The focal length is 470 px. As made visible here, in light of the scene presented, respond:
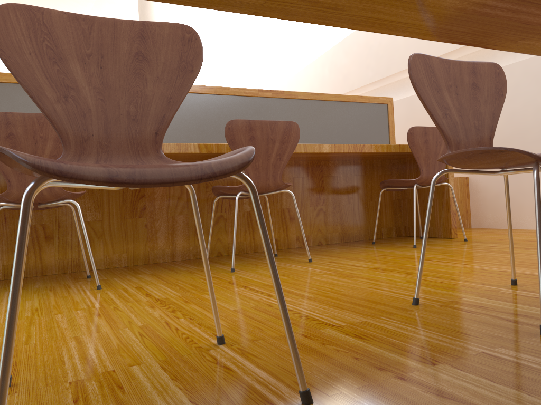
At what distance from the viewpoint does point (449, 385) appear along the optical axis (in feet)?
2.39

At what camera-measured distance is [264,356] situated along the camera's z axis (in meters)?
0.92

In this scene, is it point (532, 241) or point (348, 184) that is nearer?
point (532, 241)

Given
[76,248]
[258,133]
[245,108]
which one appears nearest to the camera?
[258,133]

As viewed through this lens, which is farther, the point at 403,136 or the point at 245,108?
the point at 403,136

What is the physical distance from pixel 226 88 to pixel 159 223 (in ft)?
3.01

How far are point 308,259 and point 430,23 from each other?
1.65 m

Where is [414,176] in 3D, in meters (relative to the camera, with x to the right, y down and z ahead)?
(1.01, -0.18, 3.27)

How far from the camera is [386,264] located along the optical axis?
2049 millimetres

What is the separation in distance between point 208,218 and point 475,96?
5.65 ft

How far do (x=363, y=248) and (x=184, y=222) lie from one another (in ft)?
3.47

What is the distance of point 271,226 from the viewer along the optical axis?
2559 mm

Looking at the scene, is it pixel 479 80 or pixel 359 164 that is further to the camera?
pixel 359 164

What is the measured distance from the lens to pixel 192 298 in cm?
154

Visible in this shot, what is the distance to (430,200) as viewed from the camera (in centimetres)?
126

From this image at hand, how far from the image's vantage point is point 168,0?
1.91 feet

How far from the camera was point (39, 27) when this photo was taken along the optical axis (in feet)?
2.83

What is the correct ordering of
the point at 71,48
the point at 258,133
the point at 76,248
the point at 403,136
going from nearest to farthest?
the point at 71,48, the point at 258,133, the point at 76,248, the point at 403,136

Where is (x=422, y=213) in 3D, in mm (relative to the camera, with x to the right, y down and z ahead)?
(1048, 74, 3222)

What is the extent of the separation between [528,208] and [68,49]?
3.33 meters

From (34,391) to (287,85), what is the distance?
590cm

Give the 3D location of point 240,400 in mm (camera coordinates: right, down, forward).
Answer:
(-46, 304, 717)

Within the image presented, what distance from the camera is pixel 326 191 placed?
3120 millimetres
